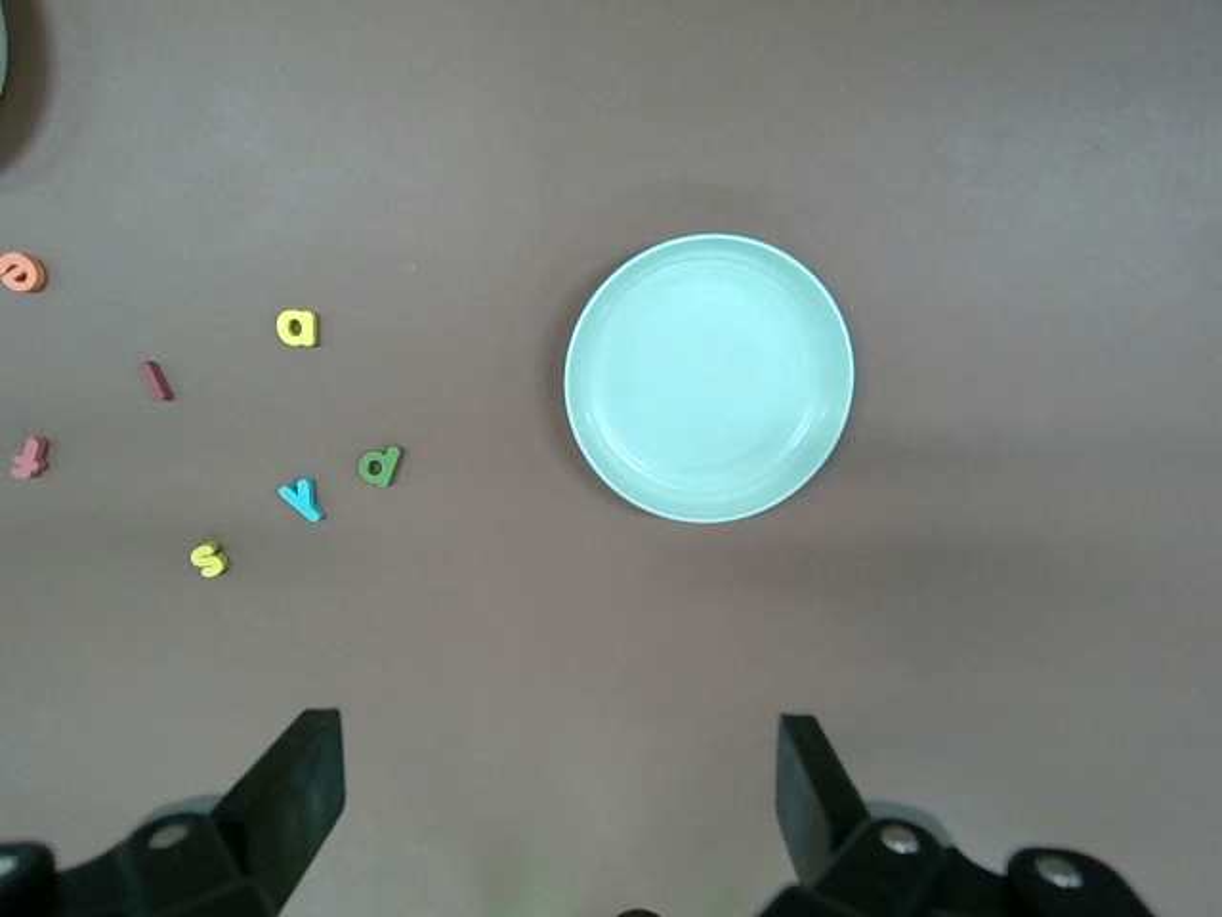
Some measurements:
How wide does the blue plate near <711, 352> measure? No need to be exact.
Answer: 20 centimetres
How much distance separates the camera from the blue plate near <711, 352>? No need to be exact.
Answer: About 52 centimetres from the camera.
